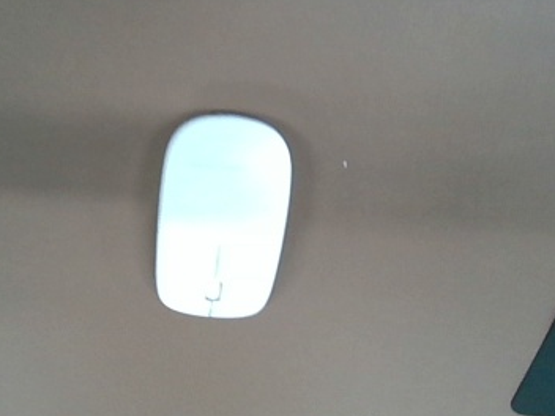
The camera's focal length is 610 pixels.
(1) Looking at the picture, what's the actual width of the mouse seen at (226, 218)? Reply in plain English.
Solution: The true width of the mouse seen at (226, 218) is 5.9 cm.
